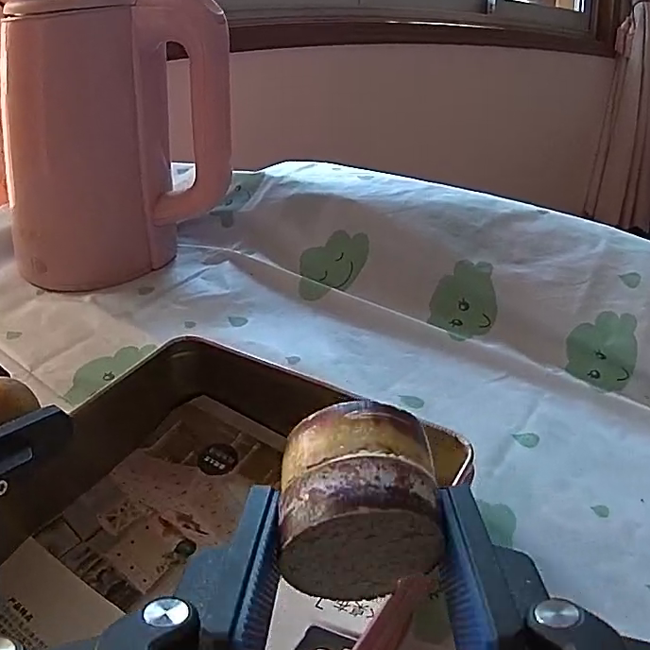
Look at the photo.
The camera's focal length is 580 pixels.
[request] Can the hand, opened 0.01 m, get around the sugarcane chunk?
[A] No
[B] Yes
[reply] [A]
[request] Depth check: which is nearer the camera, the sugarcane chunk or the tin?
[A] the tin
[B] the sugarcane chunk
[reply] [B]
